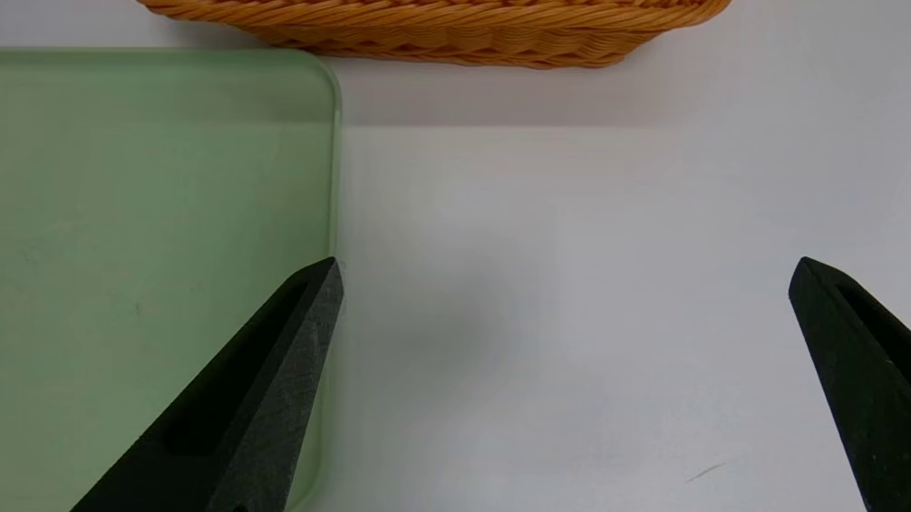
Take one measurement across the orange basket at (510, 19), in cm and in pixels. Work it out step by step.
Actual span ≈ 24.7 cm
Edges: (192, 20), (704, 20)
Span in the image = 704 - 192 = 512 px
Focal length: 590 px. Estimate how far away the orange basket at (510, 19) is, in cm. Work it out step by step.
Distance = focal length · actual span / span in the image = 590 · 24.7 / 512 = 28.5 cm
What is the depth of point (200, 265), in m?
0.33
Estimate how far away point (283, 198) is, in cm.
34.2
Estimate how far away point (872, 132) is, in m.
0.37
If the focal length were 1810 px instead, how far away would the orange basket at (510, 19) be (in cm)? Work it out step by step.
Distance = focal length · actual span / span in the image = 1810 · 24.7 / 512 = 87.3 cm
